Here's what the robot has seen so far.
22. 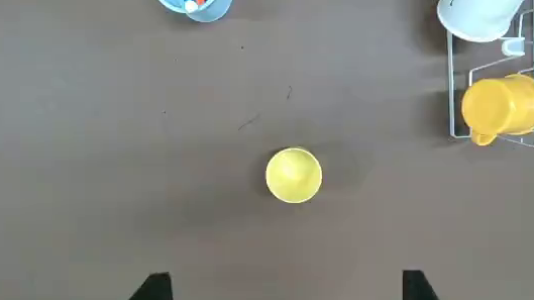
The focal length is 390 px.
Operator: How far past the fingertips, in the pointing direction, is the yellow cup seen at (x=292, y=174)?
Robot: Something like 436 millimetres.
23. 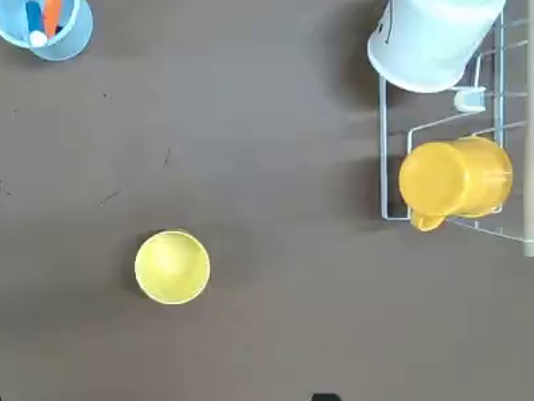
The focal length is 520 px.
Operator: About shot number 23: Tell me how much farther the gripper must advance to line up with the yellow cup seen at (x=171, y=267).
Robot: I'd say 434 millimetres.
